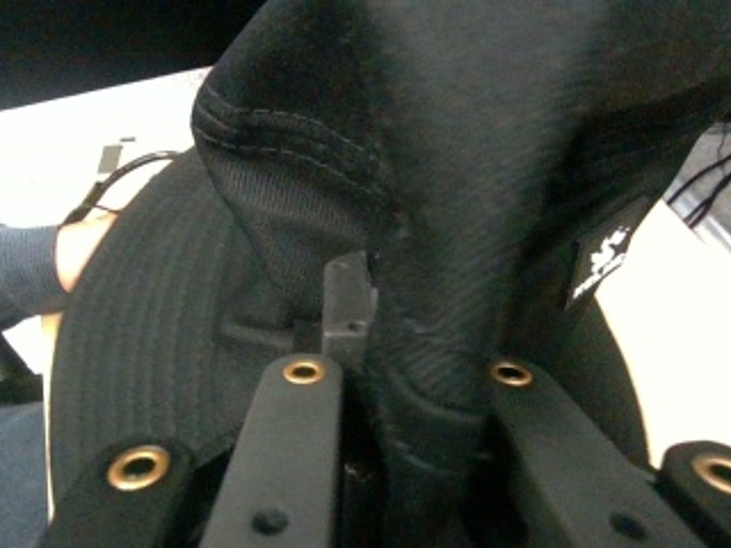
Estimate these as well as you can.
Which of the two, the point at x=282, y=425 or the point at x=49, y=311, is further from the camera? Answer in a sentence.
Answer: The point at x=49, y=311 is more distant.
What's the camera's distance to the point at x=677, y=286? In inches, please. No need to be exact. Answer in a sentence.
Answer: The camera is 18 inches from the point at x=677, y=286.
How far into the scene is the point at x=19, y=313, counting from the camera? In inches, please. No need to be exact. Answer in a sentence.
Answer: It's roughly 15 inches from the lens.
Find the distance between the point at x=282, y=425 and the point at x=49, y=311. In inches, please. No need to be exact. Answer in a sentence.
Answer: My estimate is 17 inches.
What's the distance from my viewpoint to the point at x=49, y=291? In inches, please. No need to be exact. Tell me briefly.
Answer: 15 inches.
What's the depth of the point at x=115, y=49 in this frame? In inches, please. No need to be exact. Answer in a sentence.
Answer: The point at x=115, y=49 sits about 44 inches away.
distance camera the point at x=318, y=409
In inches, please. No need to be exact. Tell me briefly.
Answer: 3 inches.
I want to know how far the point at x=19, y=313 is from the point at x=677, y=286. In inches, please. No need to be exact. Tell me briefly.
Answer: Best guess: 23 inches.
